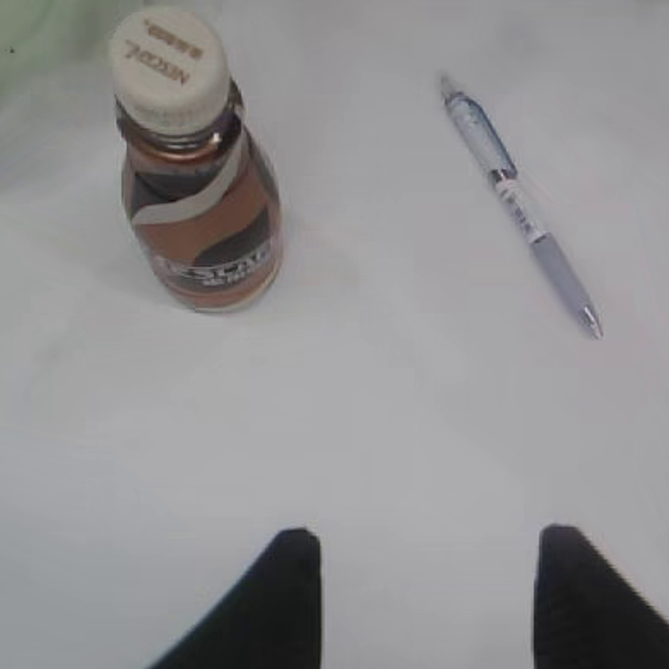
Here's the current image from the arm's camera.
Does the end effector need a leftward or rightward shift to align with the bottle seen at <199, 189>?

From what I can see, left.

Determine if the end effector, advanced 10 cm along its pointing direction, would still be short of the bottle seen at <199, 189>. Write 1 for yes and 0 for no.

1

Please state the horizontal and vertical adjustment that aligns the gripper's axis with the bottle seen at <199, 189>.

You'd move 7.5 cm left and 2.7 cm up.

